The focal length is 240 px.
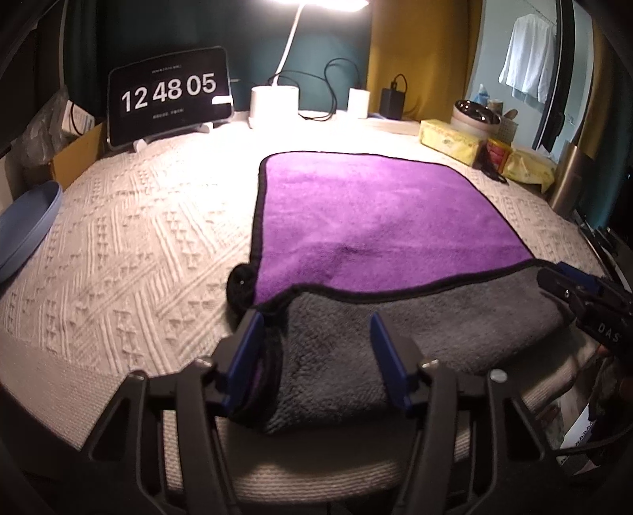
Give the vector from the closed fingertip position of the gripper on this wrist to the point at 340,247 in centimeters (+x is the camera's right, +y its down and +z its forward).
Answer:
(1.9, -4.1, 4.4)

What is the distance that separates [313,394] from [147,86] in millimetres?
528

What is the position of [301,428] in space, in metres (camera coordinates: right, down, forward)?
(-0.006, 0.074, 0.085)

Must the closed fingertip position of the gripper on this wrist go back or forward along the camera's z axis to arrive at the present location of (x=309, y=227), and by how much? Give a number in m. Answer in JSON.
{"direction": "forward", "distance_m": 0.062}

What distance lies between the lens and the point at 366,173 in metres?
0.275

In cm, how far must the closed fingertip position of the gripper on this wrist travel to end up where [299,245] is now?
6.3

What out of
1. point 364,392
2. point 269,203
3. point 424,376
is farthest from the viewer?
point 269,203

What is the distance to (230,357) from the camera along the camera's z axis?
7.6cm

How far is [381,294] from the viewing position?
14.6cm

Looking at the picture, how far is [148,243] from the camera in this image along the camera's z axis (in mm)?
169

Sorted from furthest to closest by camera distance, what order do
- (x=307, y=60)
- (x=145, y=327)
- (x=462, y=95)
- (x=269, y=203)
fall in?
(x=462, y=95) → (x=307, y=60) → (x=269, y=203) → (x=145, y=327)

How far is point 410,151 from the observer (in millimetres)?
373

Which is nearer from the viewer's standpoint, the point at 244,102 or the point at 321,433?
the point at 321,433

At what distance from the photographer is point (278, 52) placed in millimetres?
361

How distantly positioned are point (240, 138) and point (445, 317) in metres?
0.373

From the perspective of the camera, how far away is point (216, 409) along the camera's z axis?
0.196 ft

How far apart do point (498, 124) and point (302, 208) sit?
50.6 centimetres

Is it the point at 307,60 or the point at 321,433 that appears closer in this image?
the point at 321,433

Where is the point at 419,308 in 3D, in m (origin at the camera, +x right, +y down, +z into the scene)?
(0.065, 0.032, 0.137)

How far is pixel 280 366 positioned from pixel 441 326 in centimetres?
9.5

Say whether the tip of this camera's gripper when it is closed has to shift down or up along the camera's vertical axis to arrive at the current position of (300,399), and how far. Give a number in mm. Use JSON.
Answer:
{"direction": "down", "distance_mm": 24}

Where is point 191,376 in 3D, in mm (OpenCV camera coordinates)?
(-40, 38, 64)

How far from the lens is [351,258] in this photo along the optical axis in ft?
0.558

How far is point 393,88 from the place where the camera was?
1.304 ft

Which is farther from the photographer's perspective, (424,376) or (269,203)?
(269,203)
